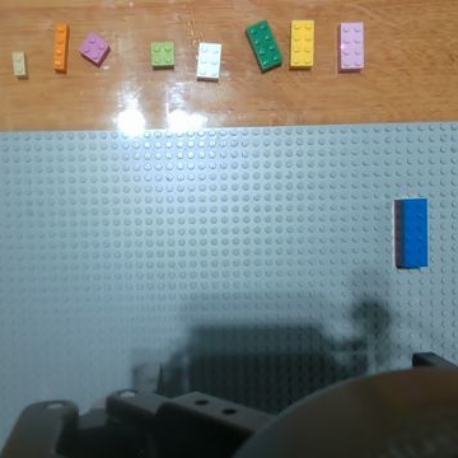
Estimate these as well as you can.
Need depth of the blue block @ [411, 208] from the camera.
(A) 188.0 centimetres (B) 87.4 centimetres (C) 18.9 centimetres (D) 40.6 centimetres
(D)
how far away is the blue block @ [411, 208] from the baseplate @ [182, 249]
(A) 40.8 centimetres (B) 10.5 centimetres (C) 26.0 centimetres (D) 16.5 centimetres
(D)
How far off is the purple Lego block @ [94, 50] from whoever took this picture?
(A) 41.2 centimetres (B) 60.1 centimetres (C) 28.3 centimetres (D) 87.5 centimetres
(A)
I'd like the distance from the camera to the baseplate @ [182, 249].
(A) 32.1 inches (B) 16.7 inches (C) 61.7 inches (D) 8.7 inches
(B)
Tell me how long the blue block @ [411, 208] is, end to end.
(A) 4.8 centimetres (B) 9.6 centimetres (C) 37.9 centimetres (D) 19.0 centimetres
(A)
